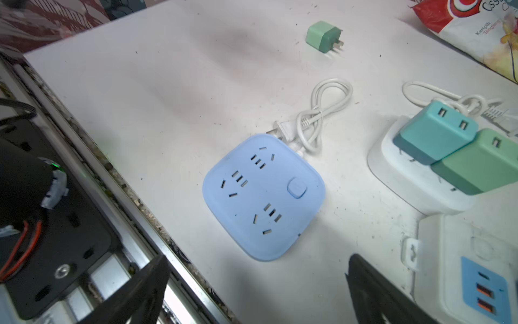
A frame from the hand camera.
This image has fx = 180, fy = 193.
**Of the statements the teal cube-shaped plastic plug seen at (439,130) is nearer or the green plug seen at (322,36) is nearer, regarding closeness to the lens, which one is an error?**
The green plug is nearer.

**Suppose the teal cube-shaped plastic plug seen at (439,130) and the green plug seen at (322,36) were shifted, keeping their distances from the camera, so it looked straight through both. Which would be at the back, the teal cube-shaped plastic plug seen at (439,130) or the green plug seen at (322,36)?**
The green plug.

**If this image were projected onto a thin translucent screen, which side of the teal cube-shaped plastic plug seen at (439,130) would the green plug seen at (322,36) seem to be on, left or right, to someone standing behind the screen?**
Right.

**If I crop the image to keep only what lies left of the gripper, will the green plug seen at (322,36) still be in the crop?**
No.

